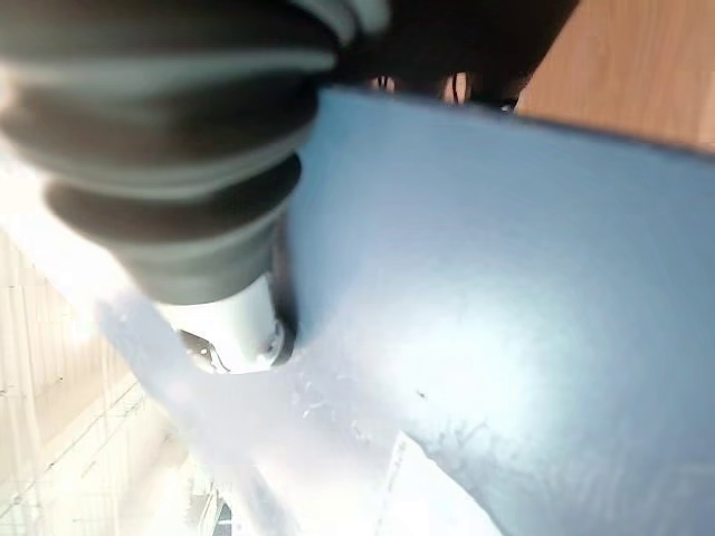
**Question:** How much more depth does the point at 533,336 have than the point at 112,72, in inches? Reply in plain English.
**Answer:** Depth difference is 0.8 inches.

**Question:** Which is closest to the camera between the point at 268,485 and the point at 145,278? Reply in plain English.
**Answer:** It's the point at 145,278.

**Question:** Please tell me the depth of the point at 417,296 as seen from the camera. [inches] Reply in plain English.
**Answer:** 2.8 inches.

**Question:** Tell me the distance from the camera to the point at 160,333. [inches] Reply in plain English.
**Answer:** That's 5.7 inches.

